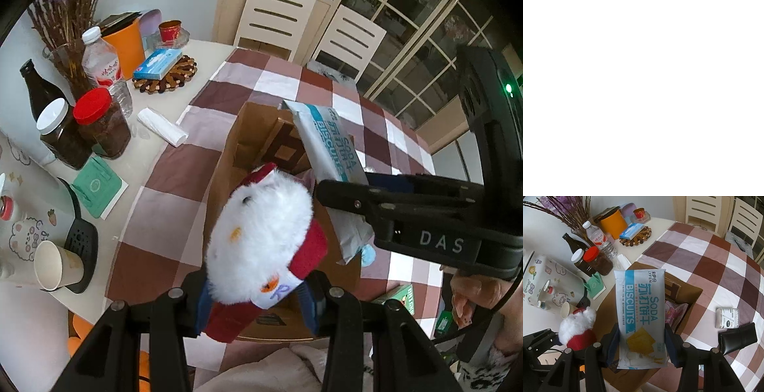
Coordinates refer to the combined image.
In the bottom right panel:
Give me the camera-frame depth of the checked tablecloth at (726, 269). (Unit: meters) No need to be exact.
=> Approx. 0.30 meters.
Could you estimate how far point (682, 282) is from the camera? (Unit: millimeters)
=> Approx. 171 millimeters.
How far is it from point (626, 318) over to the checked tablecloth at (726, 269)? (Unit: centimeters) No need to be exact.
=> Approx. 42 centimeters.
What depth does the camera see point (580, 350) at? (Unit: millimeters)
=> Approx. 67 millimeters.
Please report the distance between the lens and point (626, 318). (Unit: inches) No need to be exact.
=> Approx. 4 inches.
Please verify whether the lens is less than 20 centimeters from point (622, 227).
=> No.
